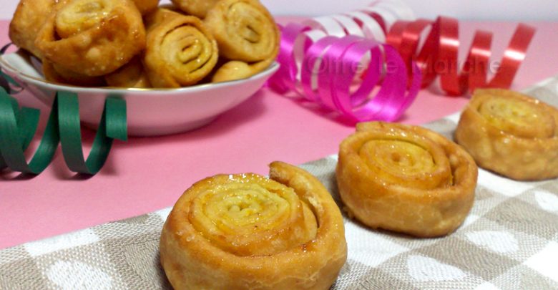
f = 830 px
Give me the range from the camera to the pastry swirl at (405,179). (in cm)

34.8 cm.

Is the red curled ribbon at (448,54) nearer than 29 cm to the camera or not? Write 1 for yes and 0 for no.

0

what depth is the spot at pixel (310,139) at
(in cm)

Around 43.1 cm.

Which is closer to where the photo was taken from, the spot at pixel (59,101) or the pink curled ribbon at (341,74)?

The spot at pixel (59,101) sits closer.

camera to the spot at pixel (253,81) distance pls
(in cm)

Estimated at 40.0 cm.

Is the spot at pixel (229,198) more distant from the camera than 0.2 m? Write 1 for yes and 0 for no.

1

